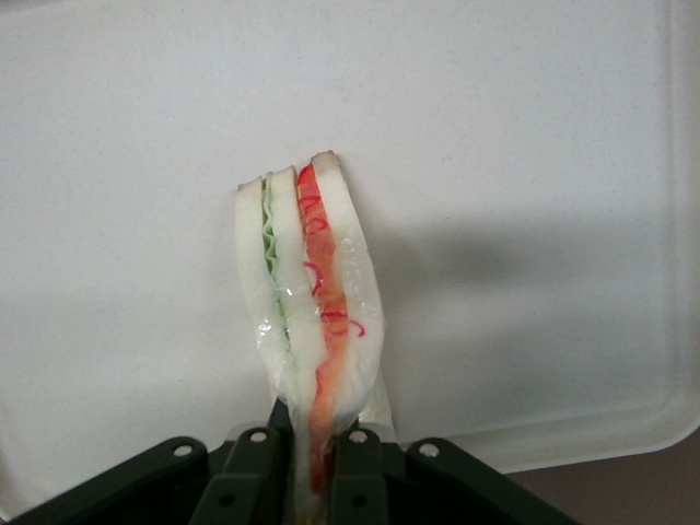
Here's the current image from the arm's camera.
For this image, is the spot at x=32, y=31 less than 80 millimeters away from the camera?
No
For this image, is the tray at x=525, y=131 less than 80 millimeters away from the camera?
No
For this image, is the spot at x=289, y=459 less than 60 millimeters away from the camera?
No
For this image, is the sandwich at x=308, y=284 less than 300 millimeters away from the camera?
Yes
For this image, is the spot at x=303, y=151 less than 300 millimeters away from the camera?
Yes
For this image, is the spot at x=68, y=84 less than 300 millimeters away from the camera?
Yes
